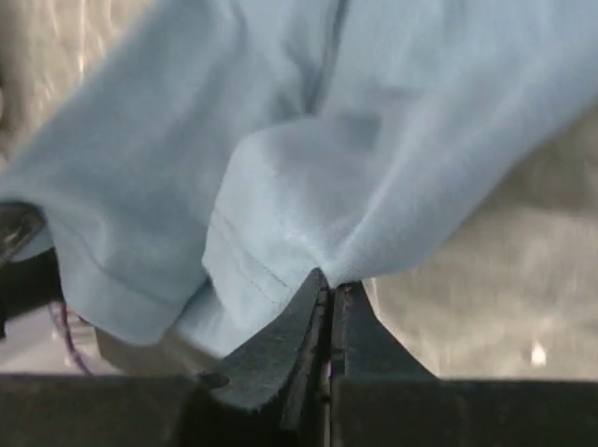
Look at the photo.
<question>Where along the depth axis is the spot at (403, 194), counting from the camera? Give it in mm.</question>
<answer>162 millimeters</answer>
<question>How far is the spot at (233, 84) to the spot at (560, 45)? Give it in mm.</question>
<answer>161 millimeters</answer>
<question>Please report the distance between the lens and the spot at (130, 171). Give it in mm.</question>
<answer>262 millimeters</answer>
<question>I'd like the distance from the camera to the spot at (398, 70). Give it in mm.</question>
<answer>228 millimeters</answer>
<question>What depth would a depth sensor at the camera report for the spot at (560, 45)? Give it in mm.</question>
<answer>177 millimeters</answer>
<question>How far is the spot at (496, 47) from me, looking through this camera? Give it in mm.</question>
<answer>197 millimeters</answer>
<question>Tell me how far into the scene the spot at (308, 115) sits, measured from the camera. Give it in mm.</question>
<answer>267 millimeters</answer>
